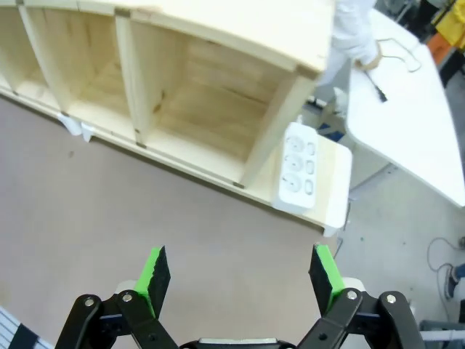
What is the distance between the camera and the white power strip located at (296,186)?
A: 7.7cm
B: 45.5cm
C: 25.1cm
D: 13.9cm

B

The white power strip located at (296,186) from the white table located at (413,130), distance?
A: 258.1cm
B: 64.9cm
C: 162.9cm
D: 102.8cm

B

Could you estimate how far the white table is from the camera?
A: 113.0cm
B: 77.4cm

B

